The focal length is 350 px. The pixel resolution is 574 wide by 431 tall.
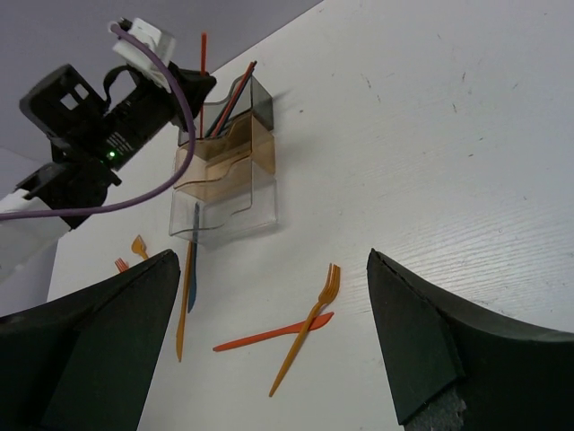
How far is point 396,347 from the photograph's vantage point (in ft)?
0.360

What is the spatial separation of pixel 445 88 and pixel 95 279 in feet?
2.354

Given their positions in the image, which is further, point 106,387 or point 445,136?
point 445,136

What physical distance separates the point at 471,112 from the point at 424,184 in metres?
0.099

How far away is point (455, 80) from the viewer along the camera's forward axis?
0.429m

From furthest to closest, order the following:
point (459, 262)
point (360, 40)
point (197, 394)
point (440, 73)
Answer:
point (360, 40) > point (197, 394) > point (440, 73) > point (459, 262)

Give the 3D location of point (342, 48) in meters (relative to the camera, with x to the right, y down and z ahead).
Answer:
(0.086, -0.271, 0.550)

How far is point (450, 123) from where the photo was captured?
1.360 feet

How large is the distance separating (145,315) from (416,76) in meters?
0.465

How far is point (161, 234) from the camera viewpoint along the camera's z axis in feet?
2.123

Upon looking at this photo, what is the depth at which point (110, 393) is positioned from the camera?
0.303 feet

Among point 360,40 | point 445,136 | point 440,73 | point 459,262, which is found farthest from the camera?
point 360,40

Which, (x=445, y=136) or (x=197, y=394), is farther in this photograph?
(x=197, y=394)

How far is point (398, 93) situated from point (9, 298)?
2.954ft

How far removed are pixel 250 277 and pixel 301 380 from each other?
0.512 feet

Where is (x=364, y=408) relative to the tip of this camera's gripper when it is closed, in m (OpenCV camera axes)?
(0.087, 0.180, 0.216)

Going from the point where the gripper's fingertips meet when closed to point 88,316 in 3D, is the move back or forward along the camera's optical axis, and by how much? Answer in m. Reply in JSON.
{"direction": "back", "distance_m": 0.068}

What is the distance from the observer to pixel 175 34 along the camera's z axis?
65.0 cm

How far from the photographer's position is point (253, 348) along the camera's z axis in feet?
1.516

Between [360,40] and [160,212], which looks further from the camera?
[160,212]

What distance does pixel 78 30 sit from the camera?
626 millimetres

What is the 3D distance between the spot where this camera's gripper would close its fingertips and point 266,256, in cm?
35.2

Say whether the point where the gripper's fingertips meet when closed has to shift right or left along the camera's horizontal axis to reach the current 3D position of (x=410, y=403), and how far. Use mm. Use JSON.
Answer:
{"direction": "right", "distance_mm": 41}

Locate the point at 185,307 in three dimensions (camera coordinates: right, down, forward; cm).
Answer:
(-16.1, 13.7, 55.3)

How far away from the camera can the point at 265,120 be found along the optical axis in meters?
0.548

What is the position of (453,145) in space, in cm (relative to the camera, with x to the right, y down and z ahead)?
(19.2, -8.6, 40.4)

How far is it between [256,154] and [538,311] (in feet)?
1.212
